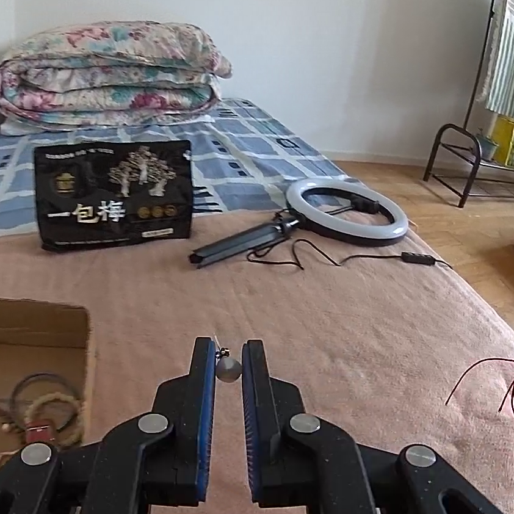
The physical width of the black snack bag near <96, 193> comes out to 15.1 cm.
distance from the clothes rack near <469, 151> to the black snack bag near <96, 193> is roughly 204.8 cm
